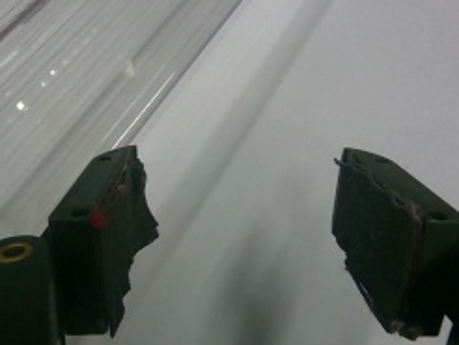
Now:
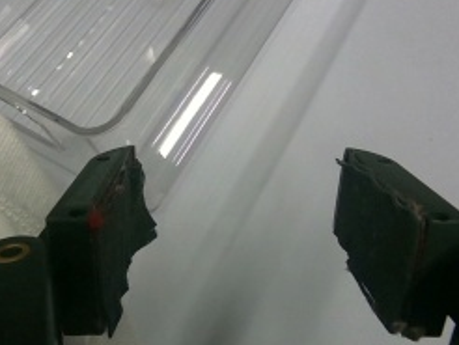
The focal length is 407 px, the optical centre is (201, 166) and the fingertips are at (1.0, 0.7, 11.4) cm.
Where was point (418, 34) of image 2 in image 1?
[393, 39]
